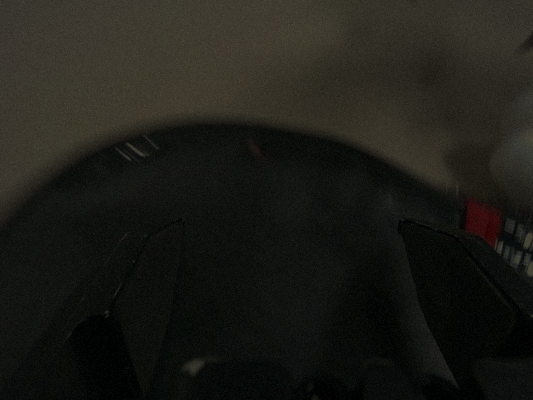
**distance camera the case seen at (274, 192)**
~12.6 centimetres

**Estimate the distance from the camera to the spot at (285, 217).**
~12.0 centimetres

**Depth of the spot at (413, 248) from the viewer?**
~9.5 centimetres

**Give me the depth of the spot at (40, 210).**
~11.7 centimetres

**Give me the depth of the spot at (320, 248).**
~11.4 centimetres

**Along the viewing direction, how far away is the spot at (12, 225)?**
~11.6 centimetres

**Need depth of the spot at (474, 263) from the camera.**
~6.8 centimetres

